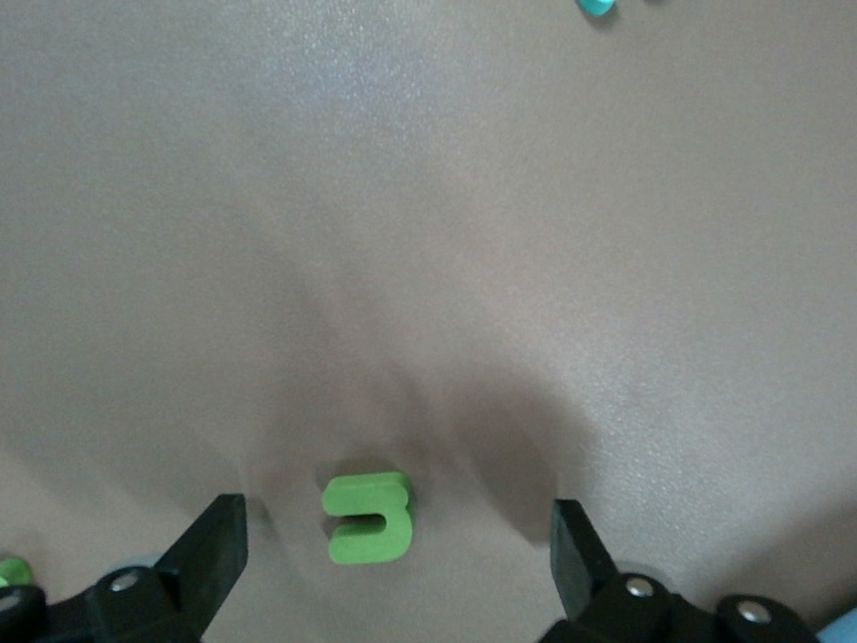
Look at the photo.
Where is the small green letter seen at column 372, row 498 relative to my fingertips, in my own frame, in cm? 0.6 centimeters left / 1.7 centimeters up / 2.1 centimeters back
